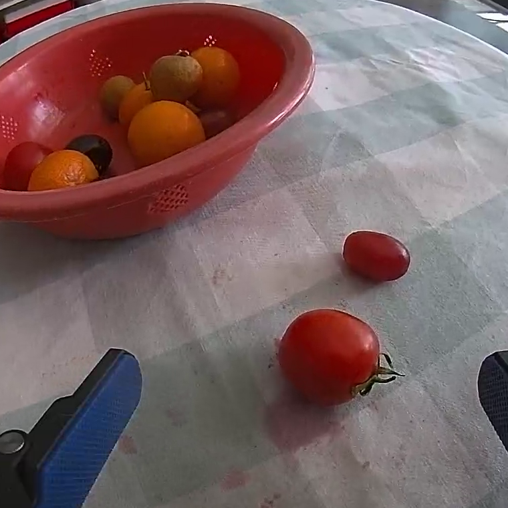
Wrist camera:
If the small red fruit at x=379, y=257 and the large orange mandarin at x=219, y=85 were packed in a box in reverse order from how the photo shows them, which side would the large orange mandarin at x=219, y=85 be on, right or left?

right

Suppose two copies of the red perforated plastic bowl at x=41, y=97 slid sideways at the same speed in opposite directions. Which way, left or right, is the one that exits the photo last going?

right

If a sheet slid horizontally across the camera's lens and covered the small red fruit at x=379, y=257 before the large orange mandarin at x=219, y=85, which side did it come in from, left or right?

right

